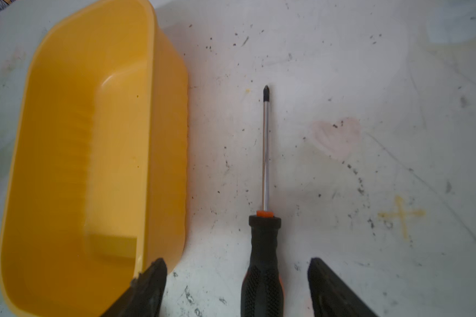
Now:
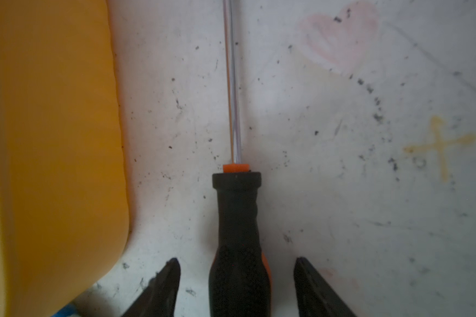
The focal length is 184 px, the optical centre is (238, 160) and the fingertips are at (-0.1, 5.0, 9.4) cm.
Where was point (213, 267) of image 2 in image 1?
[245, 281]
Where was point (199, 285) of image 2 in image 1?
[230, 296]
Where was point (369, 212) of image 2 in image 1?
[354, 255]
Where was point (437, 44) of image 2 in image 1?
[397, 149]
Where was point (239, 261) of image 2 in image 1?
[263, 278]
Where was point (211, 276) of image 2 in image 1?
[243, 288]
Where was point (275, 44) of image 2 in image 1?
[294, 135]
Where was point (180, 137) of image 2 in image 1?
[226, 186]
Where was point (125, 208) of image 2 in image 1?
[183, 231]
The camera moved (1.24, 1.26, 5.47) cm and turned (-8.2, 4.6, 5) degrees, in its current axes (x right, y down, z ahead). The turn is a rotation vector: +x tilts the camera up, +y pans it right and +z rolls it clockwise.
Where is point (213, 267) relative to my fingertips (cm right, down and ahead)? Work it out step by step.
Match in image 1: (245, 281)
Lens distortion: small
Without the rotation = (245, 281) rotated by (8.2, -4.6, -5) degrees = (239, 246)
Parallax in x = 239 - 213 = 26 px
Pixels from centre = 239 - 238 = 1 px
Depth = (focal length * move right - pixels from centre * move ahead) / parallax = (184 * 1.24 - 1 * 5.47) / 26 = (228.16 - 5.47) / 26 = 222.69 / 26 = 8.6 cm
Right of the camera: about -1.1 cm
Down from the camera: about 4.7 cm
From the fingertips = (right, down, depth) - fingertips = (-1.1, 4.7, 8.6) - (-0.1, 5.0, 9.4) = (-1.0, -0.3, -0.8) cm
Would the fingertips close on that exact spot? yes
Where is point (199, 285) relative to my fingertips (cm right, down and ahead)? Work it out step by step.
Match in image 1: (230, 296)
Lens distortion: small
Without the rotation = (230, 296) rotated by (8.2, -4.6, -5) degrees = (226, 260)
Parallax in x = 226 - 199 = 27 px
Pixels from centre = 226 - 238 = -12 px
Depth = (focal length * move right - pixels from centre * move ahead) / parallax = (184 * 1.24 - (-12) * 5.47) / 27 = (228.16 - (-65.64)) / 27 = 293.8 / 27 = 10.9 cm
Right of the camera: about -2.3 cm
Down from the camera: about 6.9 cm
From the fingertips = (right, down, depth) - fingertips = (-2.3, 6.9, 10.9) - (-0.1, 5.0, 9.4) = (-2.2, 1.9, 1.5) cm
Would the fingertips close on that exact spot? no
